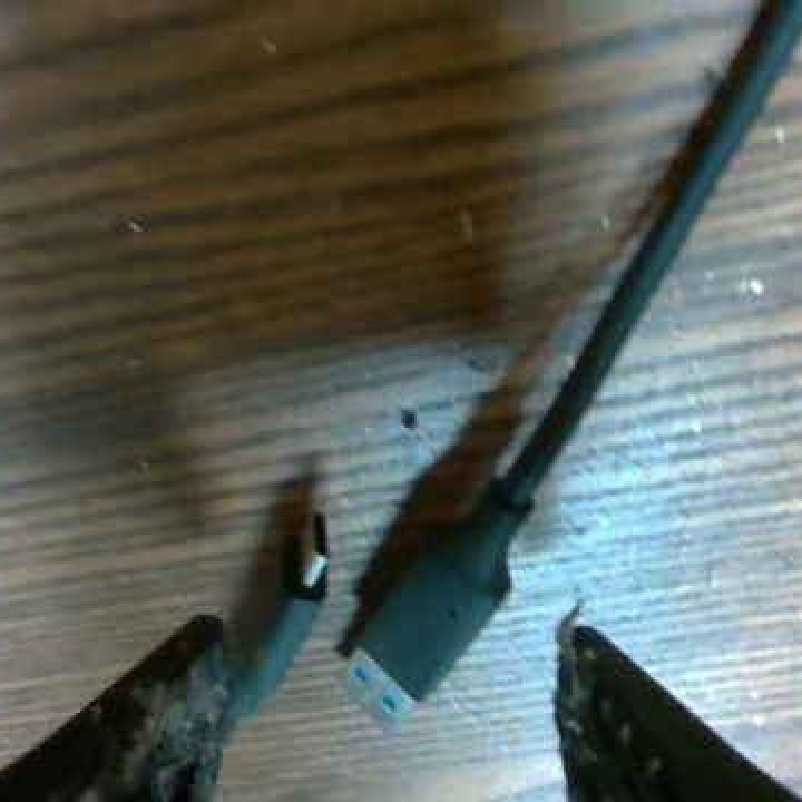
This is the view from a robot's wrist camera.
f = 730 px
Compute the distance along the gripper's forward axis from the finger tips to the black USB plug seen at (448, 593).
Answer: 1.0 centimetres.
